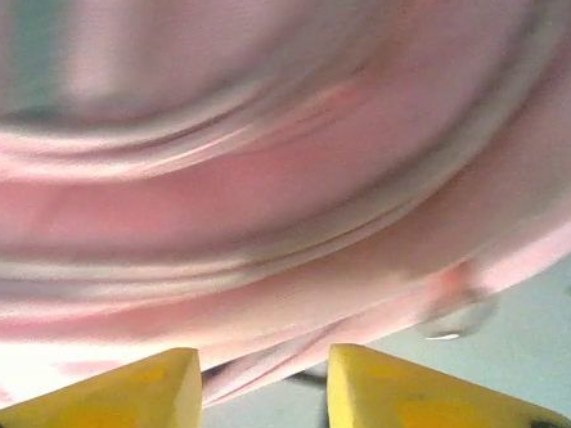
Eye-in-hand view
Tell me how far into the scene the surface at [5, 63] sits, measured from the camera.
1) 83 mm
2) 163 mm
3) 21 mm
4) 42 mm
1
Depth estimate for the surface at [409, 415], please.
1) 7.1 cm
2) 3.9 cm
1
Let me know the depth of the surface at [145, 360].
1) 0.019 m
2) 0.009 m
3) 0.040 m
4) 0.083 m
4
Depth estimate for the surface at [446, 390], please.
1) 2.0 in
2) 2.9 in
2
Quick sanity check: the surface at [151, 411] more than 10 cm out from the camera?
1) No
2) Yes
1
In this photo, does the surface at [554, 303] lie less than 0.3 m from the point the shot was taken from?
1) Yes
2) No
1
